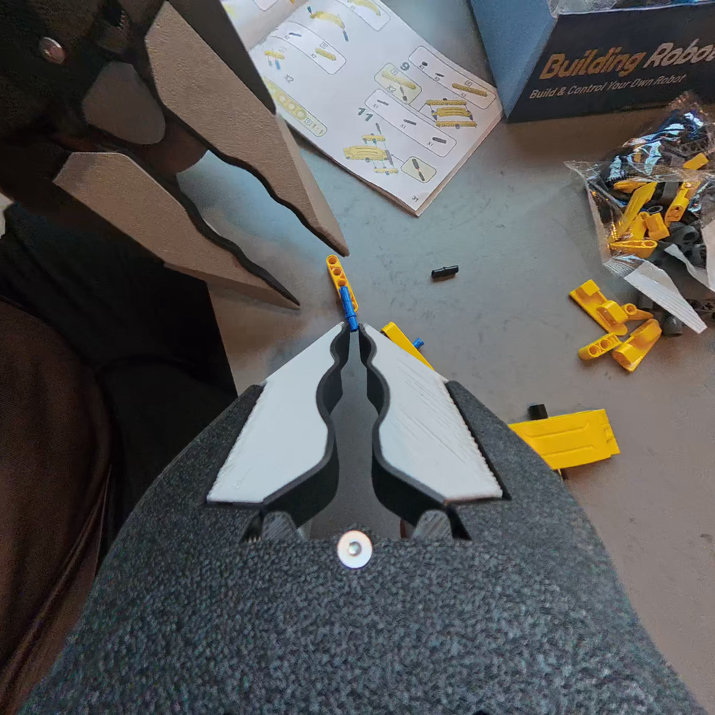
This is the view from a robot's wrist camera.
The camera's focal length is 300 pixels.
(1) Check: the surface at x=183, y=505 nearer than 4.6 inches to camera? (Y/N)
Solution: Y
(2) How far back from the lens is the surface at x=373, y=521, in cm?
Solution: The surface at x=373, y=521 sits about 15.6 centimetres away.
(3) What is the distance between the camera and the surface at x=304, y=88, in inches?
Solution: The depth is 8.3 inches.
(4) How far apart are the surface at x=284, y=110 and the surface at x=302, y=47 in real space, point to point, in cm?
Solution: approx 5.4 centimetres
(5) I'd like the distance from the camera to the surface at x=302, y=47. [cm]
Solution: 21.4 centimetres, roughly.
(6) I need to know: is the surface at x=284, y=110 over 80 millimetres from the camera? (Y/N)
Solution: Y
